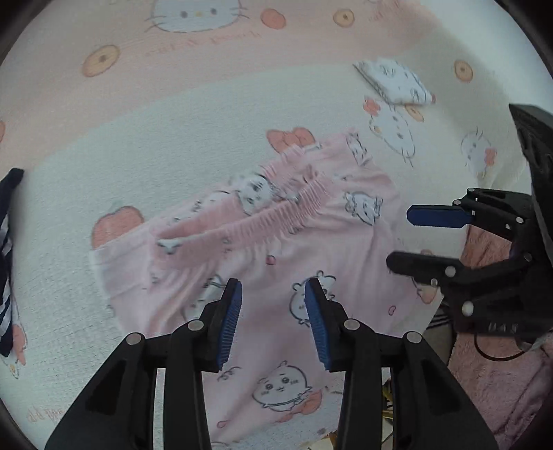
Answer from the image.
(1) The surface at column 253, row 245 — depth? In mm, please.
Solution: The camera is 179 millimetres from the surface at column 253, row 245.
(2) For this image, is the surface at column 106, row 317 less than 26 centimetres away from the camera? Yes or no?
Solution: yes
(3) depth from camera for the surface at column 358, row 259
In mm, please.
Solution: Roughly 200 millimetres.
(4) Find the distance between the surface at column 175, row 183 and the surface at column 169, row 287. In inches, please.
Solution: Close to 3.8 inches.
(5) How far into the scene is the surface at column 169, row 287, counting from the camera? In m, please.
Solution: Depth: 0.151 metres.
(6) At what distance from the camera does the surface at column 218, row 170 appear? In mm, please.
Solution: Maybe 198 millimetres.
